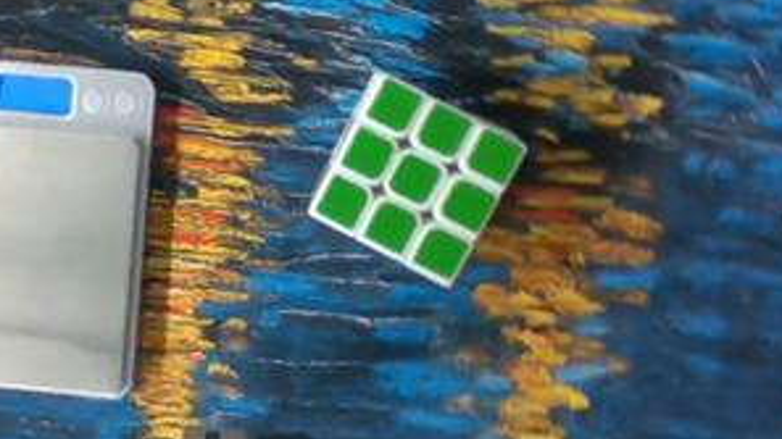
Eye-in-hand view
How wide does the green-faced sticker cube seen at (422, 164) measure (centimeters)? 5.6 cm
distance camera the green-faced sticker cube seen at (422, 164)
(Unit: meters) It's roughly 0.398 m from the lens.
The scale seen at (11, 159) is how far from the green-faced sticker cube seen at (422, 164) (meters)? The distance is about 0.157 m.
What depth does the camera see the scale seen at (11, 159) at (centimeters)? The scale seen at (11, 159) sits about 45.2 cm away.
